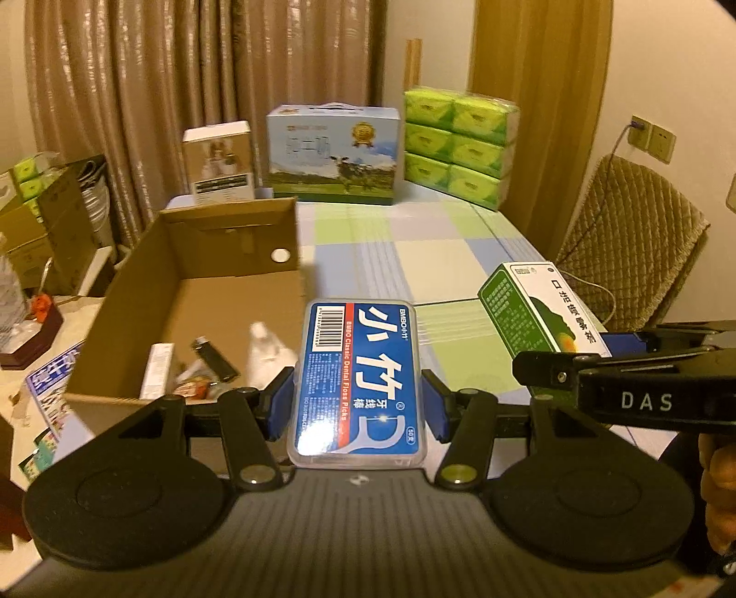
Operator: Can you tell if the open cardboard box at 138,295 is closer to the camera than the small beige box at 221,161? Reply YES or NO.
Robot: YES.
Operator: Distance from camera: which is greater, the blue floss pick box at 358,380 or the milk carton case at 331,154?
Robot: The milk carton case.
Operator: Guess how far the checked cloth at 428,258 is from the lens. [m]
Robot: 0.596m.
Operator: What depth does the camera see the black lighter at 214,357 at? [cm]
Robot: 39.1cm.
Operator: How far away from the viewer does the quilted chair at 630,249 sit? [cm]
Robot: 72.8cm.
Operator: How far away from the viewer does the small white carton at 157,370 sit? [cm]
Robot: 32.6cm.
